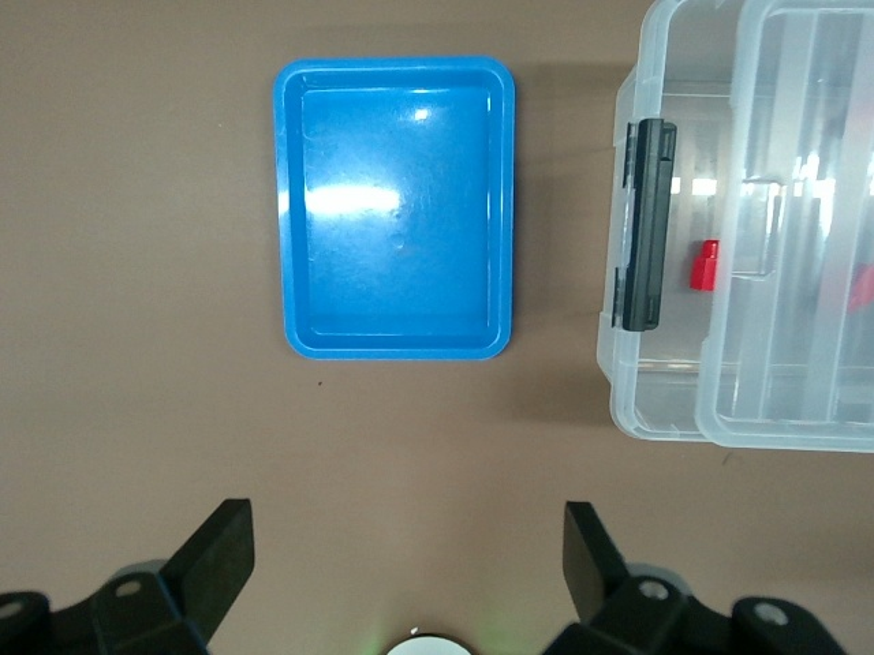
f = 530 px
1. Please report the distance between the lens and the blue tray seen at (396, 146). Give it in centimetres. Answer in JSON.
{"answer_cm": 60.7}
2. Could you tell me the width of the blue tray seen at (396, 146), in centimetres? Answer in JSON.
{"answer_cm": 26.2}
